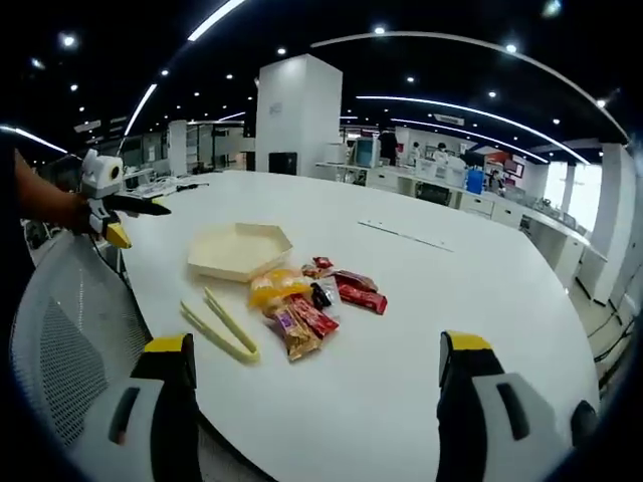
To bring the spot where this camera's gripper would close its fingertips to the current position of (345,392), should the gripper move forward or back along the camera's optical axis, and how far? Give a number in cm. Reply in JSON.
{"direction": "forward", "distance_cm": 4.8}

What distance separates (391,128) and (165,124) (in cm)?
696.8

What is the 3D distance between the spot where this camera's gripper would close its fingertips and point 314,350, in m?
0.121

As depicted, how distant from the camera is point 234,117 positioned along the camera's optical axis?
5.262 meters

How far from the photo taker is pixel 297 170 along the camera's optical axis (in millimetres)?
3034

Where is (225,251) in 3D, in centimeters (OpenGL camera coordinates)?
(-19.2, -1.6, -41.1)

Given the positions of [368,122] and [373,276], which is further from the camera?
[368,122]

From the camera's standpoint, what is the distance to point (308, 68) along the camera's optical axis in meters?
2.370

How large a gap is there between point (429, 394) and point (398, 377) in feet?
0.144

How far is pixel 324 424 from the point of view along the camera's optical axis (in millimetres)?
142

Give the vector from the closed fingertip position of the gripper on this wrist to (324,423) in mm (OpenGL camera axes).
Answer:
(-6, -110, -16)

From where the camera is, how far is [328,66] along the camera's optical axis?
2.619 m

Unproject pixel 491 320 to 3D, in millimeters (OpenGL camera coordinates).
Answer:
(292, -130, -249)

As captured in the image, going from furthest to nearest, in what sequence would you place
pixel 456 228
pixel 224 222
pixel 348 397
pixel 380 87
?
pixel 380 87 > pixel 456 228 > pixel 224 222 > pixel 348 397

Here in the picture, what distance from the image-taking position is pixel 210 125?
17.215 feet

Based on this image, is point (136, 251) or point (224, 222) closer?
point (136, 251)

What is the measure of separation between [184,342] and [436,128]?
23.775 ft

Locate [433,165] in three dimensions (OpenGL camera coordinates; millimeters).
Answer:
(1306, 890, -2023)

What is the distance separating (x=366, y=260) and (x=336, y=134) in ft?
11.619

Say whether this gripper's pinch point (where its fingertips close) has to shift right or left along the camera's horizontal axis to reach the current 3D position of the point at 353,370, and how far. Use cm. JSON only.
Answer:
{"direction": "right", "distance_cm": 2.7}

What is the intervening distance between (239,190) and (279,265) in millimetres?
744

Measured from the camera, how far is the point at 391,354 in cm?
21.9

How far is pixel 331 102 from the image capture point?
301.0 centimetres

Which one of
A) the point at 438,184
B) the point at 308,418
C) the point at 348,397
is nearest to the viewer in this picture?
the point at 308,418

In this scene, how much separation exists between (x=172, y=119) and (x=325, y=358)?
288.93 inches

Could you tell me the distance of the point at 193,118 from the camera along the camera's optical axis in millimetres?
4820

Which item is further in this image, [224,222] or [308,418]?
[224,222]
